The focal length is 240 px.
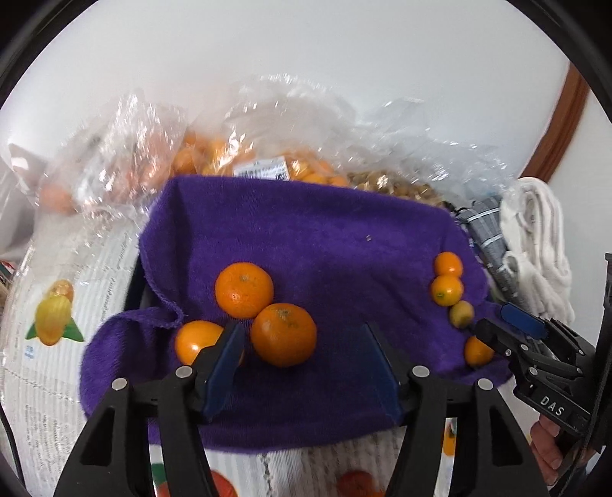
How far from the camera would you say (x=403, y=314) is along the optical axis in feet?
0.631

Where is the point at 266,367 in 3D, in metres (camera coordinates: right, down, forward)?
(-0.024, 0.067, 0.143)

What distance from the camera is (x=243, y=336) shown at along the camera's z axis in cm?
11.3

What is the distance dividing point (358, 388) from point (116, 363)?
15.7 cm

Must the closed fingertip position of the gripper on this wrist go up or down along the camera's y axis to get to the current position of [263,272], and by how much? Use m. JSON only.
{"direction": "up", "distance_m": 0.030}

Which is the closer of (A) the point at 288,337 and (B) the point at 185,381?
(B) the point at 185,381

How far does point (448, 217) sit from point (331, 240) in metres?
0.167

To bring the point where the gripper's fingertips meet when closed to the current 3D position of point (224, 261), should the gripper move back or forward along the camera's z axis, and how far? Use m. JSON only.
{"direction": "forward", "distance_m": 0.054}

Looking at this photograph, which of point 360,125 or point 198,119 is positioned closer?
point 198,119

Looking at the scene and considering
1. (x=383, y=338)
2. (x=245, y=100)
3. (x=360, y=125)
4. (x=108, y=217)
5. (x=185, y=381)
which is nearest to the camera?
(x=185, y=381)

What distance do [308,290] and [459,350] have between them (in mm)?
159

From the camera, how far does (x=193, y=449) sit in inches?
1.62

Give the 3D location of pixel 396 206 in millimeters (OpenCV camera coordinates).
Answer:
(106, -66, 245)

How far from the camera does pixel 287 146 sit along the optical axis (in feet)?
0.786

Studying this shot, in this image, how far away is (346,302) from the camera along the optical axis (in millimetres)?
187

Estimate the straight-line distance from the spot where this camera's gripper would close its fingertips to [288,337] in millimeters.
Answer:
11

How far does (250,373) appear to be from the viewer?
0.138m

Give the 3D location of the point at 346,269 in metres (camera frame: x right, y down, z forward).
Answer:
(0.039, 0.004, 0.207)

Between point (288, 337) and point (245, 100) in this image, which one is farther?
point (245, 100)

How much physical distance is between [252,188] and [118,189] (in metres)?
0.140

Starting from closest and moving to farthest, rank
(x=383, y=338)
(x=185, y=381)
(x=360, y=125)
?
(x=185, y=381) → (x=383, y=338) → (x=360, y=125)

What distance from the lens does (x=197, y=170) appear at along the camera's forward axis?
20.8 centimetres

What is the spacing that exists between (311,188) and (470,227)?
0.247 metres

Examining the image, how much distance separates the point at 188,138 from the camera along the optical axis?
0.206 m

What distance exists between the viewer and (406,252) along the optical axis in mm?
242

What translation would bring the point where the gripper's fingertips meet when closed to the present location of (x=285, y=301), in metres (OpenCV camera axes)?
(-0.012, -0.008, 0.044)

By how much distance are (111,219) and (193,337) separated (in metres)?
0.177
